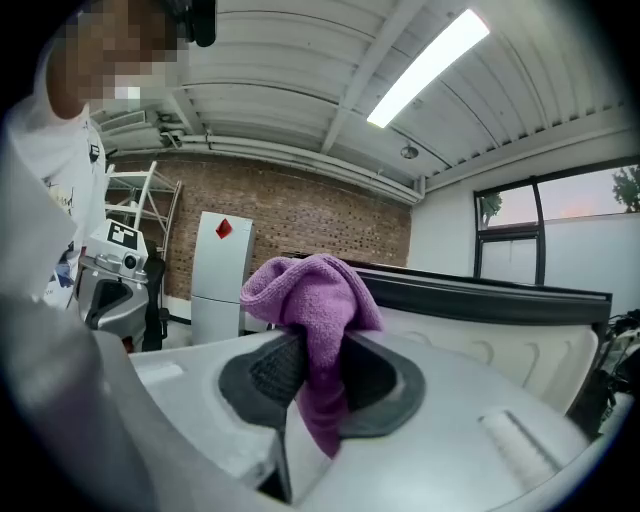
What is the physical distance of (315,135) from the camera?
164.1 cm

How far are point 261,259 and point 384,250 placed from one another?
6.058ft

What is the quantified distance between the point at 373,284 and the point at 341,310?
1.56 inches

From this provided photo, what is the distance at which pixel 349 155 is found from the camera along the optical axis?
187.6 centimetres

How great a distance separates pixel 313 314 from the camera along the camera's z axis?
0.085 m

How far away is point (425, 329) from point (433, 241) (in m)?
2.540

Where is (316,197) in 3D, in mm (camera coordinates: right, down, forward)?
(-100, -776, 2027)

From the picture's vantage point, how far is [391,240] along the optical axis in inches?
93.20

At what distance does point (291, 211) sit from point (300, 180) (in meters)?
0.466

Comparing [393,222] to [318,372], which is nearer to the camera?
[318,372]

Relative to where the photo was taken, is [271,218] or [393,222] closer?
[271,218]

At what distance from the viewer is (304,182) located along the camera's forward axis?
1.976 metres

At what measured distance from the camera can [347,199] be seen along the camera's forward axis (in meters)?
2.148

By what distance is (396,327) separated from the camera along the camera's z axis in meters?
0.111

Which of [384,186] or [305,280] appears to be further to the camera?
[384,186]

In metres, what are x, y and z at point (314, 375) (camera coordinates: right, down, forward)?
(-0.006, 0.083, 0.086)

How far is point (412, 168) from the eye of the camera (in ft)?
6.263

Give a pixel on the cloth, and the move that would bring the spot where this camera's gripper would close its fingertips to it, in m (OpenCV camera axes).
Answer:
(312, 300), offset (0.000, -0.025, -0.019)
